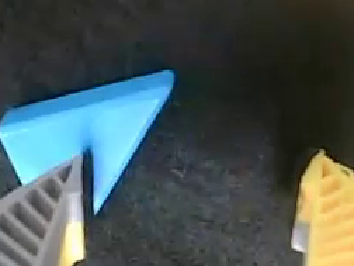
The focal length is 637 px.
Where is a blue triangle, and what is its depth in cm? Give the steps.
Pixel: (90, 121)
Edge pixels: (82, 90), (109, 198)
Apparent span = √((109 - 82)² + (198 - 90)²) = 111 px
Actual span ≈ 2.4 cm
Depth = focal length · actual span / apparent span = 637 · 2.4 / 111 = 13.8 cm
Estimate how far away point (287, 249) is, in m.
0.14
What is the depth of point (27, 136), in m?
0.13
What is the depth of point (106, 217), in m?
0.14
